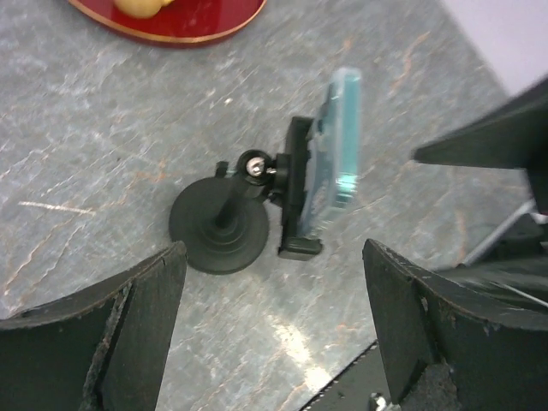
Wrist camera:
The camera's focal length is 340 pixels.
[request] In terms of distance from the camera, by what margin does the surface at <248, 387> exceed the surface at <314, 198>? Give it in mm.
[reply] 165 mm
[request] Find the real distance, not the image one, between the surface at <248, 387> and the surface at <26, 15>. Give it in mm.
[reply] 488 mm
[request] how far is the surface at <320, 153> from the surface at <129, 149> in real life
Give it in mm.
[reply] 281 mm
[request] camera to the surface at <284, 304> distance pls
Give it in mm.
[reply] 381 mm
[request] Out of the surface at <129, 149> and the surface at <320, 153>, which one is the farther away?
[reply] the surface at <129, 149>
